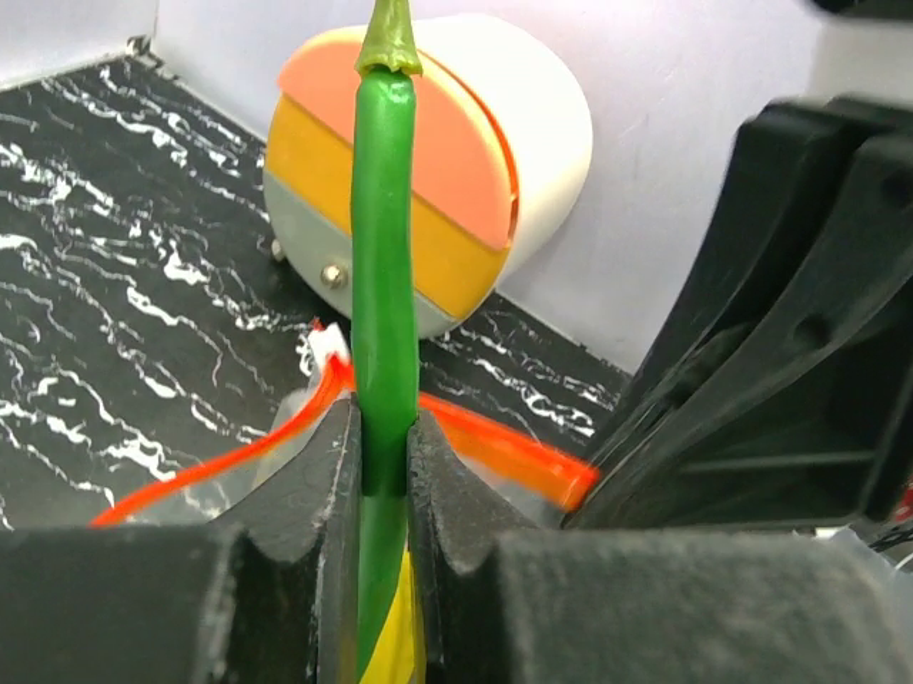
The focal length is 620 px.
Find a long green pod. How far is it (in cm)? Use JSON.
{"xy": [385, 106], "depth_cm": 10.7}
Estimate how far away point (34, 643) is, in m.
0.03
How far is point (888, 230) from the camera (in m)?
0.12
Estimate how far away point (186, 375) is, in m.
0.48
